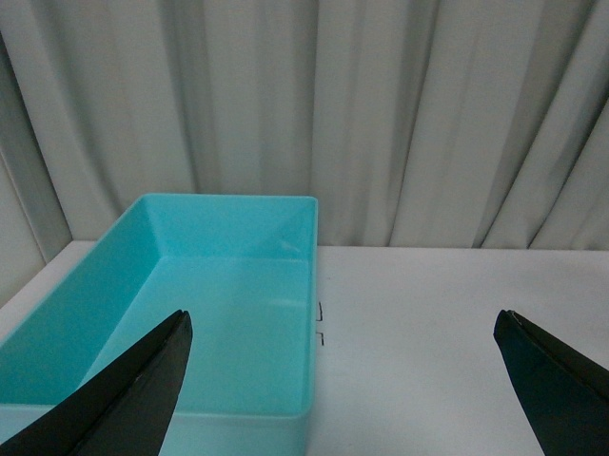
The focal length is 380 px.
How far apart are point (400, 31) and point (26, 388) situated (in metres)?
0.505

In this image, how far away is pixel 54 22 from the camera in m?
0.430

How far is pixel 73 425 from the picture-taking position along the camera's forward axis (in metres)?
0.062

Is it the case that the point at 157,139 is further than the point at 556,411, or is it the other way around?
the point at 157,139

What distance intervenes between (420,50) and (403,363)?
36.2 centimetres

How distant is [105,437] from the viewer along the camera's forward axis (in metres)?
0.064

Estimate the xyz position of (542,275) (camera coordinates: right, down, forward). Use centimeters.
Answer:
(34.8, 6.1, 54.9)

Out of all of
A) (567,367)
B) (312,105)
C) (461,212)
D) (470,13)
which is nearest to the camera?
(567,367)

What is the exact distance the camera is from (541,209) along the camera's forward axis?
56.2cm

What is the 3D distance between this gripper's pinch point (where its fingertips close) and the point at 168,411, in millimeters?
47

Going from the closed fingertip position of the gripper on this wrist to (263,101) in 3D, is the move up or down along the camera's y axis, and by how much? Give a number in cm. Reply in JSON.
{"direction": "up", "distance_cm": 18.5}

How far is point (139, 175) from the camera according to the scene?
53.8 cm

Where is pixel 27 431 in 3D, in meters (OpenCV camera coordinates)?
(-0.045, 0.032, 0.061)

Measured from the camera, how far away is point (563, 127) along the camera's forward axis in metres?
0.477

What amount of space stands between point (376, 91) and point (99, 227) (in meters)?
0.456

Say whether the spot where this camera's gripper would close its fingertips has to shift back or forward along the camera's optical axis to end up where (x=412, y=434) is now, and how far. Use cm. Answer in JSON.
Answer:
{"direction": "forward", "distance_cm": 23.8}

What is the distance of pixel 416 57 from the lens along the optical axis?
1.486 feet

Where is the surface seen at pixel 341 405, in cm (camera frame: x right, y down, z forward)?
(3.5, 16.5, 36.2)

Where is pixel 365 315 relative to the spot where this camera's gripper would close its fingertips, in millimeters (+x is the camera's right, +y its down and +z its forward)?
(67, 80, 366)

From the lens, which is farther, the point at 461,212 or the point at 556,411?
the point at 461,212

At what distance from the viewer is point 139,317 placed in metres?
0.455

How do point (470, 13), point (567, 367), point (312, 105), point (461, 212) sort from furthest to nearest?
1. point (461, 212)
2. point (312, 105)
3. point (470, 13)
4. point (567, 367)

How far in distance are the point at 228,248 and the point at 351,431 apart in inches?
12.03

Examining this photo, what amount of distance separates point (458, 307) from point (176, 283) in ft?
1.223

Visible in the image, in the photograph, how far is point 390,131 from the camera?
1.612 ft

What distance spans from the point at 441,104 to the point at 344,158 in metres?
0.136
